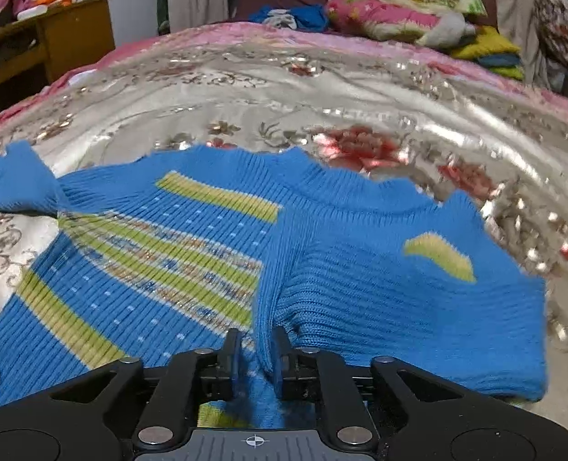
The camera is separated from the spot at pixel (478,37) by 122.5 centimeters.
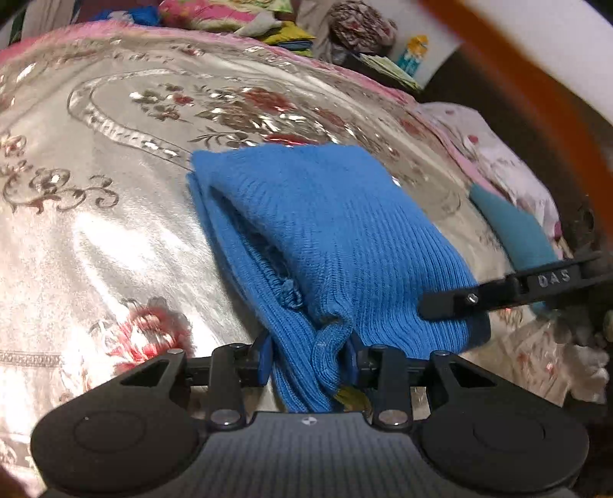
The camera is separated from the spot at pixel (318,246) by 14.3 centimeters.
